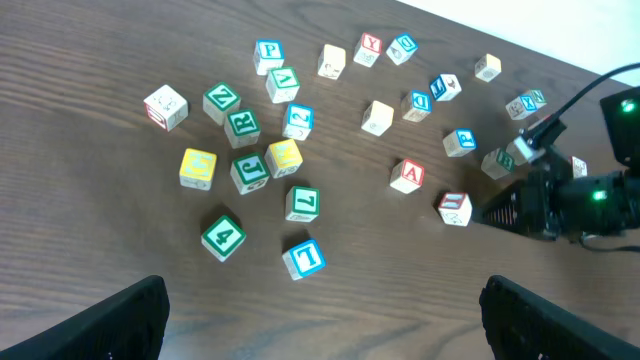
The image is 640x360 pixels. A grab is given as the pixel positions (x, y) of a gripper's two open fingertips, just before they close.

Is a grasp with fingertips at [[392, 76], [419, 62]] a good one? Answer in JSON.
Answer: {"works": false, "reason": "slips"}

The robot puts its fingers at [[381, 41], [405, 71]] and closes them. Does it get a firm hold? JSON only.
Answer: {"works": true}

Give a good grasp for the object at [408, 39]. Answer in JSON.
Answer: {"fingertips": [[378, 47], [414, 67]]}

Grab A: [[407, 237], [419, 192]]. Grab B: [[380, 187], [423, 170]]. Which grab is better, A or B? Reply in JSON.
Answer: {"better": "B", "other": "slips"}

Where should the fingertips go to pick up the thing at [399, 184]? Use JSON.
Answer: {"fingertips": [[380, 180], [424, 177]]}

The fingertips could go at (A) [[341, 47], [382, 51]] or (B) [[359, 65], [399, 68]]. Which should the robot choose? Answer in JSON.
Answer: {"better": "A", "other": "slips"}

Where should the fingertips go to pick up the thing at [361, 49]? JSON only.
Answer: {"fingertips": [[348, 47], [379, 61]]}

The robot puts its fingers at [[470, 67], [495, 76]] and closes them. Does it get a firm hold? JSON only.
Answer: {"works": true}

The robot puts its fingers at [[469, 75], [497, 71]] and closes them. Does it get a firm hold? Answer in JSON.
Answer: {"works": true}

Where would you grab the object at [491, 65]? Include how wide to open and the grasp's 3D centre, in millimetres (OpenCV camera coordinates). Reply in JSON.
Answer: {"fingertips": [[468, 64], [497, 83]], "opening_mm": 66, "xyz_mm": [284, -190, 571]}

